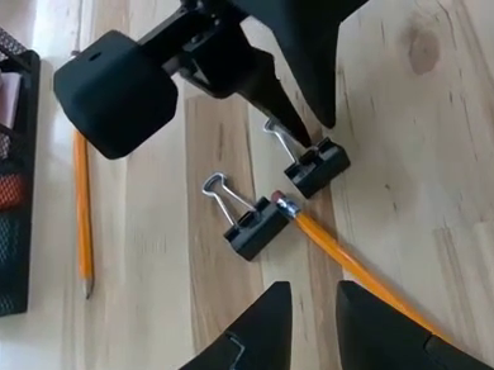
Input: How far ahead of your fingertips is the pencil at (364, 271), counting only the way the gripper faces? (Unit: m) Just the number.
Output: 0.095
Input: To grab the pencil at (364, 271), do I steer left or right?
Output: right
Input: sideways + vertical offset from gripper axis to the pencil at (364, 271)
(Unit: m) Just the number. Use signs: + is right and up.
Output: (0.031, -0.036)
